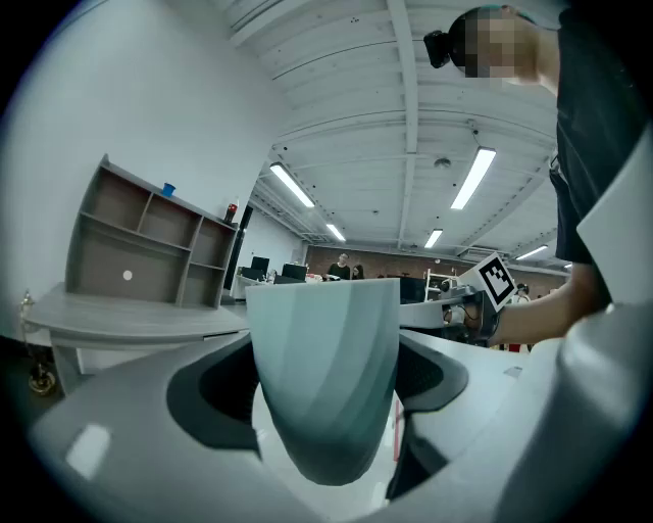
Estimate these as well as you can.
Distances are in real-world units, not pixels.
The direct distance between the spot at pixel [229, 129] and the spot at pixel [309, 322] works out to 1.43m.
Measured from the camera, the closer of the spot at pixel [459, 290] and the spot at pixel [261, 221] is the spot at pixel [459, 290].
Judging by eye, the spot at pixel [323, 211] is 4.00m from the camera.
